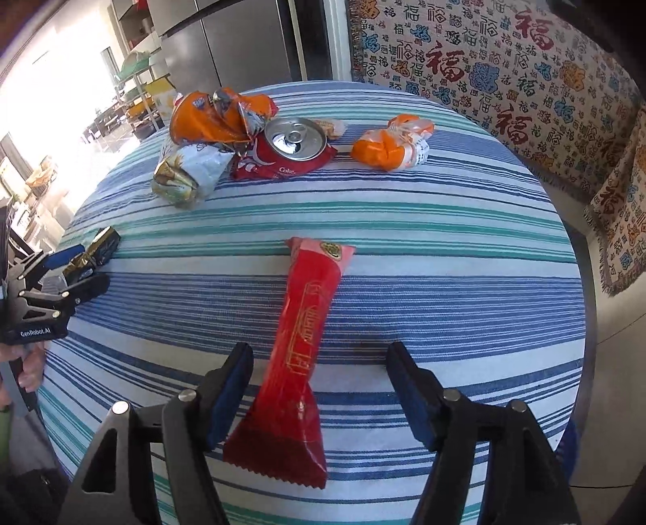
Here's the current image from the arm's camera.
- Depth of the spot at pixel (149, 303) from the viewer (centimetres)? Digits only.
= 15.1
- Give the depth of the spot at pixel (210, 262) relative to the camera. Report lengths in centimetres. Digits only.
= 16.3
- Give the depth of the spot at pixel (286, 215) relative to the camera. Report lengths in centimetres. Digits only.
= 17.6
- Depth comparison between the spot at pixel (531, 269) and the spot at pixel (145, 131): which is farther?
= spot at pixel (145, 131)
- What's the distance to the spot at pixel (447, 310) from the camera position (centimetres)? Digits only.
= 13.0
